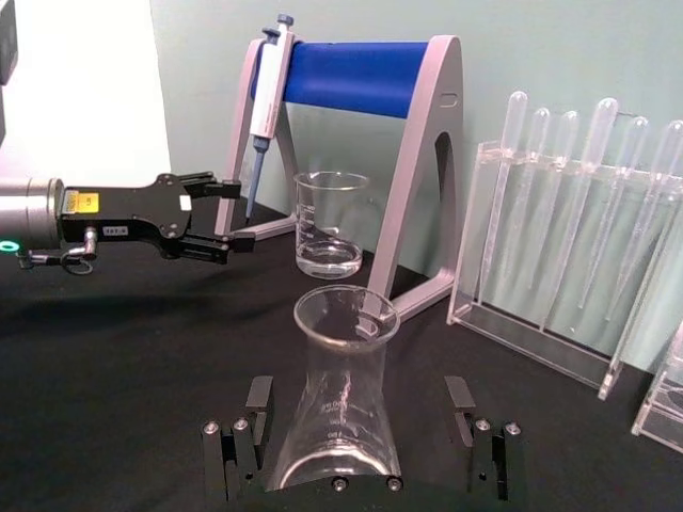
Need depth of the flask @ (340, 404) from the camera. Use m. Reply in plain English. Seen from the camera, the flask @ (340, 404) lies at a depth of 0.179 m.
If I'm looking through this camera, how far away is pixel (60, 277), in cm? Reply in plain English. The depth of pixel (60, 277) is 49.0 cm.
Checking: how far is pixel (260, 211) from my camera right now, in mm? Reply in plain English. The distance from the camera to pixel (260, 211) is 750 mm.
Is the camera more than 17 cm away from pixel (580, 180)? Yes
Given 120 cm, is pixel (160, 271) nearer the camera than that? Yes
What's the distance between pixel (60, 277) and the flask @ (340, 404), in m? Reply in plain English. The direct distance between pixel (60, 277) and the flask @ (340, 404) works out to 0.454 m.
